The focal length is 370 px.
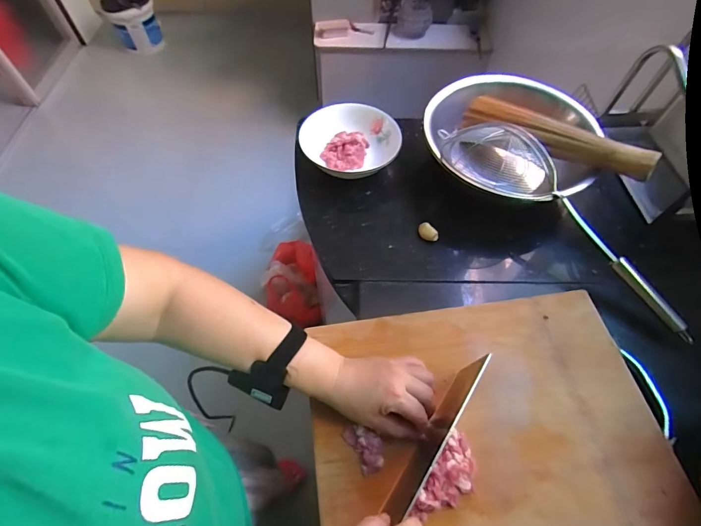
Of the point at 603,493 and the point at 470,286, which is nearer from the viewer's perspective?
the point at 603,493

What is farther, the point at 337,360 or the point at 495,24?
the point at 495,24

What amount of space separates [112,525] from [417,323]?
0.39 meters

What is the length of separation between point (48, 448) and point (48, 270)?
105 mm

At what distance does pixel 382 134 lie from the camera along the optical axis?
2.213 ft

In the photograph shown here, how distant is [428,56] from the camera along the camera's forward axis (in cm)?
156.6

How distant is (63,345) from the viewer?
200 millimetres

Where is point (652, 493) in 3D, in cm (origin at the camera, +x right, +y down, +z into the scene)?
(32.3, 24.7, 40.1)

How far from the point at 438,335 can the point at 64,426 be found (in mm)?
404

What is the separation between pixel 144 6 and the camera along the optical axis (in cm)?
220.3

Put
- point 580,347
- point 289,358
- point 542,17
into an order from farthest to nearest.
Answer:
point 542,17 > point 580,347 > point 289,358

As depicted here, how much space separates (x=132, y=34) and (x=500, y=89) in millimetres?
2521

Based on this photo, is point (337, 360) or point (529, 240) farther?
point (529, 240)

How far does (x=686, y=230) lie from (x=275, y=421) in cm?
87.6

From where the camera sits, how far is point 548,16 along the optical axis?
1.42 m

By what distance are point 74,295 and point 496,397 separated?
1.423ft

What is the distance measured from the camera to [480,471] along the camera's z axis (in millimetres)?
413

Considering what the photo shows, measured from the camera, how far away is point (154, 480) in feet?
0.67

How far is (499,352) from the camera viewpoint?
1.567 ft

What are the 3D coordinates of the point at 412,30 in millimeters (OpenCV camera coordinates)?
(249, -932, 1500)

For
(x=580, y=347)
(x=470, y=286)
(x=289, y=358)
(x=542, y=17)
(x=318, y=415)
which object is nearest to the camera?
(x=289, y=358)

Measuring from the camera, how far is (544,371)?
46.6 cm

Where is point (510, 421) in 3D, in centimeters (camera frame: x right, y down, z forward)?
(18.8, 18.5, 43.8)
